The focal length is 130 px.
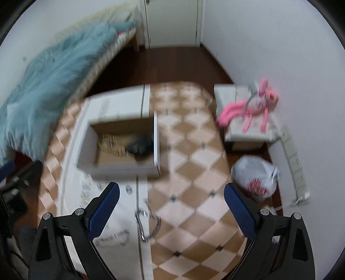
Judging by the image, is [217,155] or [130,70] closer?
[217,155]

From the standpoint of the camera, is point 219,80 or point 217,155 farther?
point 219,80

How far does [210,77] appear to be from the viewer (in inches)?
49.51

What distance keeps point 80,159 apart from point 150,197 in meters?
0.178

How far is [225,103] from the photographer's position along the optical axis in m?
0.739

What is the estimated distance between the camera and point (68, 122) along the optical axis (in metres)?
0.383

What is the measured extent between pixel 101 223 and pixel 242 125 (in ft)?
2.504

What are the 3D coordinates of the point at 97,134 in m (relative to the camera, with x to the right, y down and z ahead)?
(-0.203, -0.033, 0.327)

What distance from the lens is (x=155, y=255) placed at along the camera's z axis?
0.656 feet

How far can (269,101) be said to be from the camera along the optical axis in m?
0.556

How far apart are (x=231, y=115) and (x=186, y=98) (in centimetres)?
38.7

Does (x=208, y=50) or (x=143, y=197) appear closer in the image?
(x=143, y=197)

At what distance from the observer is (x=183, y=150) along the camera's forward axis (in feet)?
1.050

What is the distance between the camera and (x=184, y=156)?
31.1 centimetres

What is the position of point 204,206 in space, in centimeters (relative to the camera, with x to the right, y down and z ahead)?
(6.9, 12.5, 24.9)

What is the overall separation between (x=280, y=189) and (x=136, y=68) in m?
1.822

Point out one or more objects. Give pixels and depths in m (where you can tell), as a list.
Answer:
- table (194, 172): 0.291 m
- open cardboard box (86, 148): 0.270 m
- wooden bead necklace (110, 144)
- plastic bag (256, 178): 0.549 m
- thick silver chain (158, 224)
- black watch (139, 145): 0.269 m

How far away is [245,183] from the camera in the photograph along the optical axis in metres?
0.582
